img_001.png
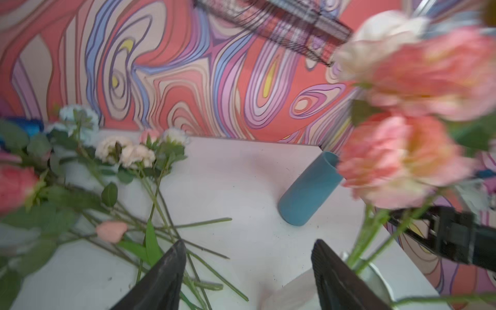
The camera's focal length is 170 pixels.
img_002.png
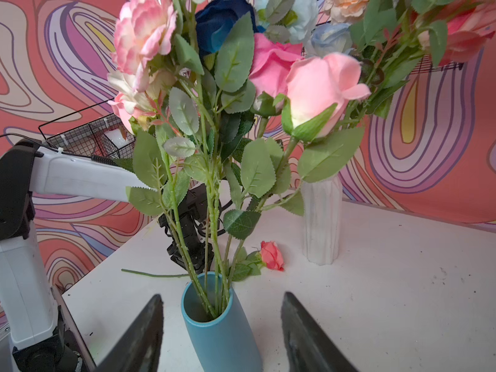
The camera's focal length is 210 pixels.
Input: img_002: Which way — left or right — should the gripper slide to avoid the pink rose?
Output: left
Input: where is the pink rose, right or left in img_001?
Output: right
